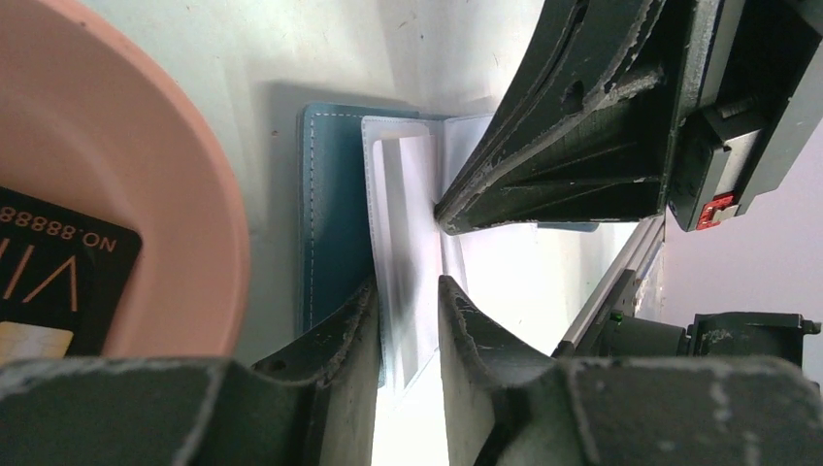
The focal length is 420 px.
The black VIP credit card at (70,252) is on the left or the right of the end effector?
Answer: Left
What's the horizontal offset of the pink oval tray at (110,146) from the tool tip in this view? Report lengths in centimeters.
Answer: Left by 5.6 cm
